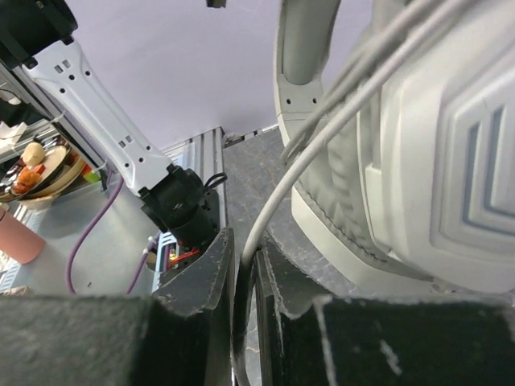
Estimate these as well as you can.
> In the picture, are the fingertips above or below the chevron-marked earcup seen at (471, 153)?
below
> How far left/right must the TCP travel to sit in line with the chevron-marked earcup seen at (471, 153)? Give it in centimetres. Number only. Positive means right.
6.4
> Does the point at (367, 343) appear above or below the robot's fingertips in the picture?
below
